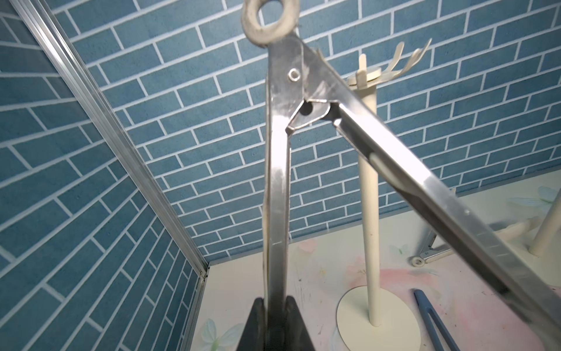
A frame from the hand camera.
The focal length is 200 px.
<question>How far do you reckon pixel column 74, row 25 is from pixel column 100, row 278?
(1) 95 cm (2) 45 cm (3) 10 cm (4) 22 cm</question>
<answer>2</answer>
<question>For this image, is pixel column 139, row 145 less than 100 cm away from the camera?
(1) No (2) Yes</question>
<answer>2</answer>
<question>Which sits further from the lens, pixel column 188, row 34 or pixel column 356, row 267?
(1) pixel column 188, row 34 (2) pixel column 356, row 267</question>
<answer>2</answer>
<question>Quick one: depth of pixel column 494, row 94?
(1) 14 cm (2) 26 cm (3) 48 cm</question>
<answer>3</answer>
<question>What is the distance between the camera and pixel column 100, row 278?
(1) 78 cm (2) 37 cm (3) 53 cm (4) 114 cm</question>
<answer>2</answer>
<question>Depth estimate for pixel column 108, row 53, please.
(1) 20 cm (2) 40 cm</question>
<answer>2</answer>
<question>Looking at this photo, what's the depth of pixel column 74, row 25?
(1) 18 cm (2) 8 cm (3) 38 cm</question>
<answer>3</answer>
